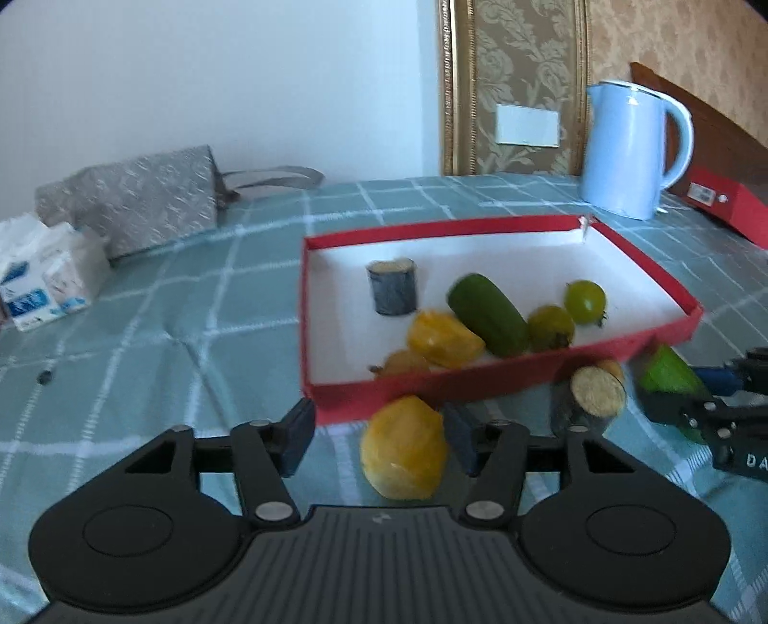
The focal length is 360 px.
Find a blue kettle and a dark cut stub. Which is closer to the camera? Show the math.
Blue kettle: pixel (634, 149), depth ≈ 42.8 cm
Dark cut stub: pixel (391, 288), depth ≈ 25.2 cm
Comparison: 25.2 < 42.8
Closer to the camera: dark cut stub
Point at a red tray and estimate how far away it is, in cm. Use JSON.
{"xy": [504, 384], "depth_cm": 18.9}
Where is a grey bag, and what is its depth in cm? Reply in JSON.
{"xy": [139, 204], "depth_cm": 37.8}
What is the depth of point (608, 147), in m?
0.454
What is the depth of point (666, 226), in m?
0.459
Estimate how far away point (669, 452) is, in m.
0.149
